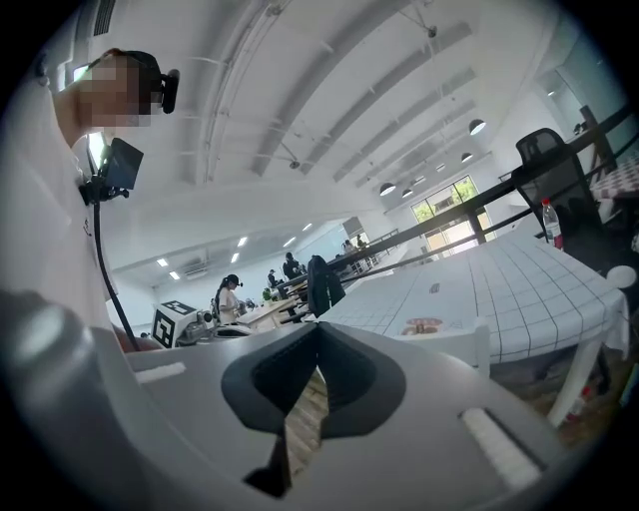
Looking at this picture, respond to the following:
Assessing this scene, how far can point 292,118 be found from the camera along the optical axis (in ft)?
7.125

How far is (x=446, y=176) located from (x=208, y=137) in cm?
707.4

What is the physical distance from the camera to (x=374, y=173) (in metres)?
4.841

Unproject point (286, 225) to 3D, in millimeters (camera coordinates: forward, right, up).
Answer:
(3591, -801, 625)

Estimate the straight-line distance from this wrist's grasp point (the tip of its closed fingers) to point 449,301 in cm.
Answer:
57.8

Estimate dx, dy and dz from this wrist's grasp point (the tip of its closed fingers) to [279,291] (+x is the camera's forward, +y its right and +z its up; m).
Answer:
(2.667, -0.755, -0.733)

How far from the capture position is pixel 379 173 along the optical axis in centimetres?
485.0

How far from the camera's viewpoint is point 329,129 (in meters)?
3.032

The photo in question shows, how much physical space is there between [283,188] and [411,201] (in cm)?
497.1

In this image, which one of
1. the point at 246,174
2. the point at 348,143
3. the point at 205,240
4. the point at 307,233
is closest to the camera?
the point at 205,240

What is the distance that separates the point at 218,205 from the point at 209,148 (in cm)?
116.5

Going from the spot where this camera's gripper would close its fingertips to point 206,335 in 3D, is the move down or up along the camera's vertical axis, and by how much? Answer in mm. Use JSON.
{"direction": "down", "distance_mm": 83}

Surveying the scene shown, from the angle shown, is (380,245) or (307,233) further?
(307,233)

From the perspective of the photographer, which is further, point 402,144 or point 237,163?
point 402,144

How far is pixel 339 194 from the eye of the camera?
4885mm

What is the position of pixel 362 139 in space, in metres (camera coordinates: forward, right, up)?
(3.553, 1.218, 3.100)

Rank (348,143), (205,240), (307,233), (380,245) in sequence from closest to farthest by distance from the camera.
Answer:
(380,245) → (205,240) → (348,143) → (307,233)

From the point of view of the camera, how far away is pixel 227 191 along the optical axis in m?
2.795

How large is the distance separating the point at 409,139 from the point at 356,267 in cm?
466.9

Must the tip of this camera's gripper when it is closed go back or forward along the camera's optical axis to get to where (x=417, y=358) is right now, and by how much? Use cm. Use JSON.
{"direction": "back", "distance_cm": 5.4}

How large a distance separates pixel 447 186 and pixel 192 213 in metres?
7.776

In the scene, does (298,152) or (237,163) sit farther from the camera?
(298,152)

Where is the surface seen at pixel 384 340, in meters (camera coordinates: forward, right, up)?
(0.072, 0.036, -0.050)

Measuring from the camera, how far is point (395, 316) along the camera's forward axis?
0.535m

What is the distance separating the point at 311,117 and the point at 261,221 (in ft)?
8.068

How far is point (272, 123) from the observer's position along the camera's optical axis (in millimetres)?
2226

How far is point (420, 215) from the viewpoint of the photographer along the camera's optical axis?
16.930 feet
